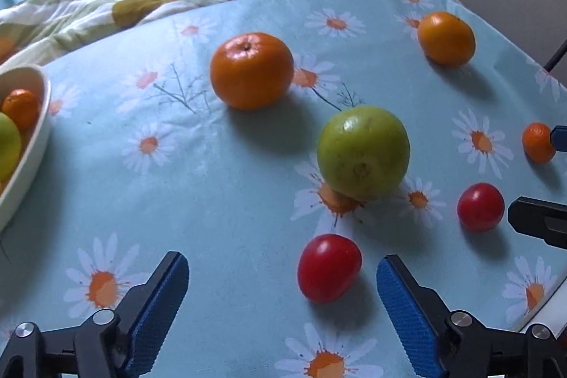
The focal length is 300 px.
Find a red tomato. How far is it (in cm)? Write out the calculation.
Pixel: (329, 274)
Opposite edges: (311, 302), (344, 236)
Size in pixels = sqrt((344 - 311)^2 + (302 - 236)^2) = 74 px
Physical size ≈ 3.6 cm
Distance = focal length * physical size / size in pixels = 300 * 3.6 / 74 = 14.6 cm
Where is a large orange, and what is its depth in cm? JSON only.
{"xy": [252, 70], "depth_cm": 17.8}
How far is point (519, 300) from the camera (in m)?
0.14
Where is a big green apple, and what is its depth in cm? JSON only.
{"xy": [364, 152], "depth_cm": 14.5}
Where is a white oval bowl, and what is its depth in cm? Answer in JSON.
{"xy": [36, 133], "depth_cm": 15.5}
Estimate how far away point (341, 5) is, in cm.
30.1
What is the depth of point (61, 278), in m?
0.14
